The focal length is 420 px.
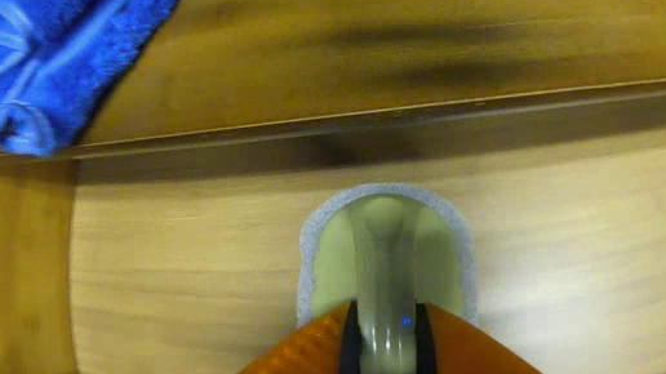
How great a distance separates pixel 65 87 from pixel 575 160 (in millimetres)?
251

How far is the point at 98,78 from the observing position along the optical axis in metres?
0.146

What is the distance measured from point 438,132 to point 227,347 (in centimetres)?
19.3

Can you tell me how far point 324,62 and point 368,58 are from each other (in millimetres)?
15

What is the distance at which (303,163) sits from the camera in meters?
0.251

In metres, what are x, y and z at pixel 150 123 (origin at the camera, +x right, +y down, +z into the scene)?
(-0.070, -0.025, 0.148)

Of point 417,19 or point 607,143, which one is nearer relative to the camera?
point 417,19

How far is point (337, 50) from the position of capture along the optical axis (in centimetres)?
13.9

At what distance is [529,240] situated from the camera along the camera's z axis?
205mm

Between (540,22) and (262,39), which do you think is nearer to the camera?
(540,22)

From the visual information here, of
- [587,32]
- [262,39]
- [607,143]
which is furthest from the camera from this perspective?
[607,143]

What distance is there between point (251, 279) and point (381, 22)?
0.177 metres

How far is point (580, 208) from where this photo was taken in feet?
0.661

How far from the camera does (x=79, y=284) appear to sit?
0.270 metres

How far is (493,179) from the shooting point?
0.218m

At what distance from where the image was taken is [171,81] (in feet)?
0.502

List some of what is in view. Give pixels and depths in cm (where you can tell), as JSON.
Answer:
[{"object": "wooden drawer", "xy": [13, 271]}, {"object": "countertop", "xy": [460, 3], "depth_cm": 13.4}]

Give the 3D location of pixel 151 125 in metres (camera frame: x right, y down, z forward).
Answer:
(-0.069, -0.024, 0.148)
